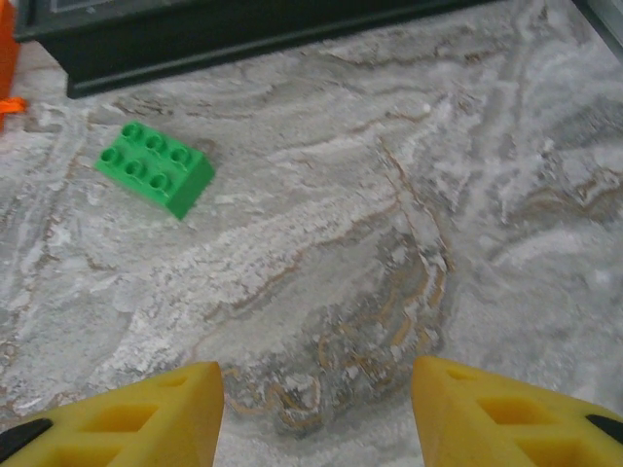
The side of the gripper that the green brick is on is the left.
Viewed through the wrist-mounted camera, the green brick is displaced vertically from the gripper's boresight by 0.02 metres up.
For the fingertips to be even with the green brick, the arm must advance 0.11 metres.
